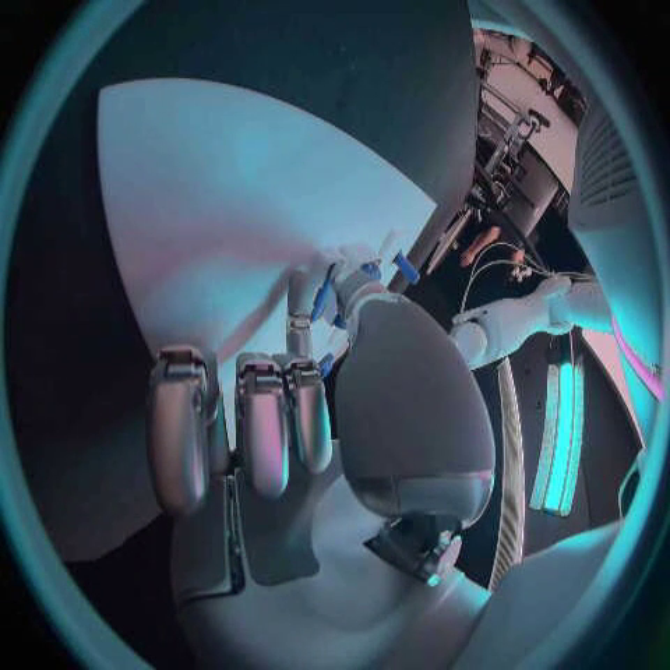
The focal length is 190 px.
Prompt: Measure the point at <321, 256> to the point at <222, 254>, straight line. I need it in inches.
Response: Roughly 2.7 inches.

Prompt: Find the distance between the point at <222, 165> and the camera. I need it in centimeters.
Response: The depth is 4.9 centimeters.

